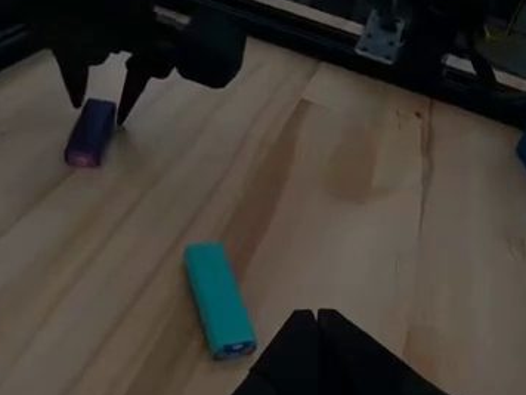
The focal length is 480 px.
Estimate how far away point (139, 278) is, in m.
0.29
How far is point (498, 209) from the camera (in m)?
0.44
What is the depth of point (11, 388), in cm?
22.7
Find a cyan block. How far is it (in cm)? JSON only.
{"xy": [219, 302], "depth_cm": 27.4}
